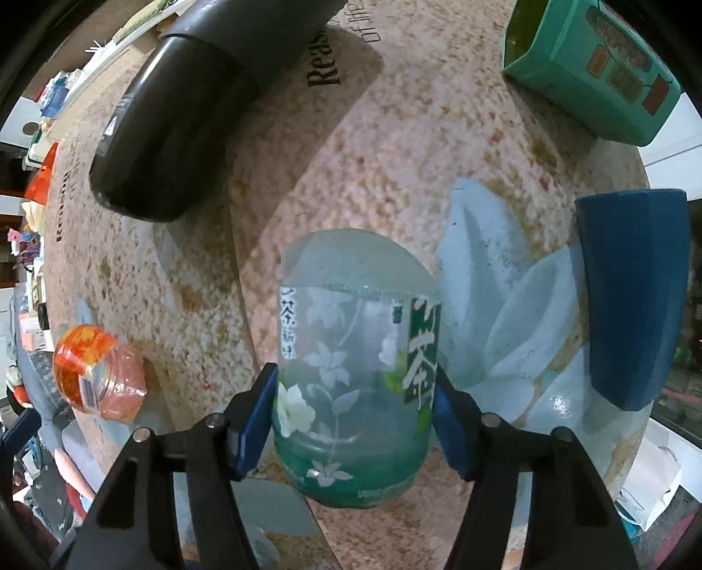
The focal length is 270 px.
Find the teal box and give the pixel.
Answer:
(601, 75)

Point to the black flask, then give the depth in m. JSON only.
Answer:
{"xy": [176, 127], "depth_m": 0.079}

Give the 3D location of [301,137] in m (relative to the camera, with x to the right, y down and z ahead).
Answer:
(-0.028, -0.087, 0.126)

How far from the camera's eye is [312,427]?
0.249ft

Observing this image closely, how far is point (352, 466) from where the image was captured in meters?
0.072

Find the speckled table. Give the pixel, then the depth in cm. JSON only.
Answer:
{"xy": [395, 176], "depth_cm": 12.4}

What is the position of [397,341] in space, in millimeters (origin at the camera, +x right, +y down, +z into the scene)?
(12, 12, 73)

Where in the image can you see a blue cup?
(632, 298)

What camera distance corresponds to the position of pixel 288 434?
0.257 feet

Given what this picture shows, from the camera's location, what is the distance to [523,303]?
4.87 inches

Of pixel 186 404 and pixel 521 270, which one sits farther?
pixel 186 404

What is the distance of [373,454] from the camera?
0.073 meters

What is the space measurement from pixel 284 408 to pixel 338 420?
0.72 inches

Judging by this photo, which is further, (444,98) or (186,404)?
(186,404)

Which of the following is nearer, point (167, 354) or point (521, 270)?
point (521, 270)

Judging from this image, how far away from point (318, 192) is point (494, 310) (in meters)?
0.108

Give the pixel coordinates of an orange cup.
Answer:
[99, 373]

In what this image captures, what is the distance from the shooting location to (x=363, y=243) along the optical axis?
128mm

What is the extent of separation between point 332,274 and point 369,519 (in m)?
0.170

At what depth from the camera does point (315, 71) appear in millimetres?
121

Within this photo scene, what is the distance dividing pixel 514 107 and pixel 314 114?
0.123 m

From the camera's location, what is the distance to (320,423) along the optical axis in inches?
2.98
